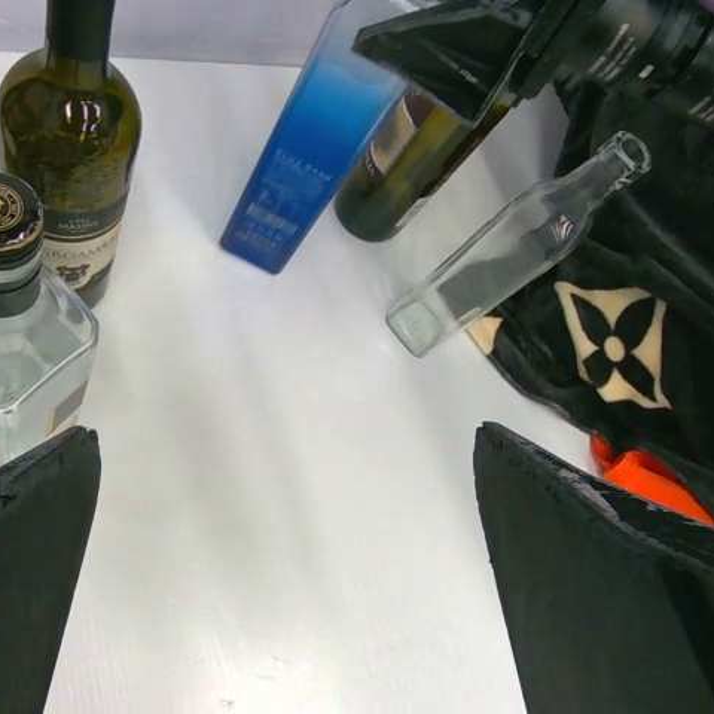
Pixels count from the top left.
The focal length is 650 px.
1. After the wrist spins the camera 360 degrees about its viewing axis, where does the wine bottle at x=70, y=115 appear, right or left?
left
2. Coming at the dark bottle at x=424, y=142 from the side opposite the wine bottle at x=70, y=115: is that the left or right in the camera image?
right
3. Would the lens need a shorter focus distance for the dark bottle at x=424, y=142 than for the wine bottle at x=70, y=115?
no
